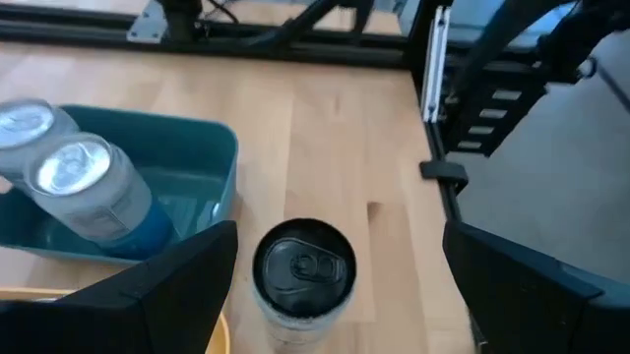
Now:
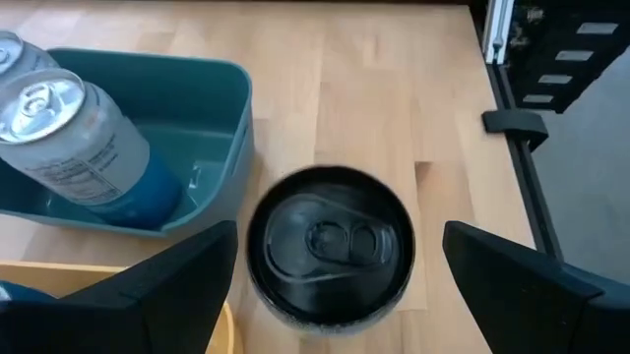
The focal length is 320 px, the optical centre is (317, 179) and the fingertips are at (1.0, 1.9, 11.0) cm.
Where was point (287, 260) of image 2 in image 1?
[279, 279]
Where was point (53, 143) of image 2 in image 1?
[87, 194]
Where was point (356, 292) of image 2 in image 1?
[321, 298]
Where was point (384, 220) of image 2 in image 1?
[338, 253]
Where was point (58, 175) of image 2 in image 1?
[85, 218]
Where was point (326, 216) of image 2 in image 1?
[302, 251]
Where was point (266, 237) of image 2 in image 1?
[264, 265]
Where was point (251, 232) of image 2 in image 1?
[255, 262]
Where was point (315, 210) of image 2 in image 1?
[295, 248]
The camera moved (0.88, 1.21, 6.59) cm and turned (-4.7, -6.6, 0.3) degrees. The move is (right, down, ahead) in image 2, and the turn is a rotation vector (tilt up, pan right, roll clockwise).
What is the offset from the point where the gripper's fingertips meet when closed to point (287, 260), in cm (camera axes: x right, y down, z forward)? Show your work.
In image 1: (279, 279)
Lens distortion: small
With the camera's turn undone = (279, 279) rotated by (4.7, 6.6, -0.3) degrees = (317, 250)
Shift in x = 317 − 287 = 30 px
Pixels from centre = 317 − 317 = 0 px
Depth = (focal length × move right − pixels from centre × move ahead) ÷ shift = (320 × 0.88 − 0 × 6.59) ÷ 30 = (281.6 − 0) ÷ 30 = 281.6 ÷ 30 = 9.4 cm
Right of the camera = (x − centre x) × depth ÷ focal length = (287 − 317) × 9.4 ÷ 320 = -0.9 cm
Down from the camera = (y − centre y) × depth ÷ focal length = (260 − 179) × 9.4 ÷ 320 = 2.4 cm
Offset = (right, down, depth) − fingertips = (-0.9, 2.4, 9.4) − (1.0, 1.9, 11.0) = (-1.9, 0.5, -1.6) cm
Would the fingertips close on that exact spot? yes
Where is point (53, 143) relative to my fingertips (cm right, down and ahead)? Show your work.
In image 1: (87, 194)
Lens distortion: small
With the camera's turn undone = (87, 194) rotated by (4.7, 6.6, -0.3) degrees = (139, 169)
Shift in x = 139 − 53 = 86 px
Pixels from centre = 139 − 317 = -178 px
Depth = (focal length × move right − pixels from centre × move ahead) ÷ shift = (320 × 0.88 − (-178) × 6.59) ÷ 86 = (281.6 − (-1173.02)) ÷ 86 = 1454.62 ÷ 86 = 16.9 cm
Right of the camera ≈ -14.2 cm
Down from the camera ≈ -2.0 cm
Offset = (right, down, depth) − fingertips = (-14.2, -2.0, 16.9) − (1.0, 1.9, 11.0) = (-15.2, -3.9, 5.9) cm
Would the fingertips close on that exact spot? no
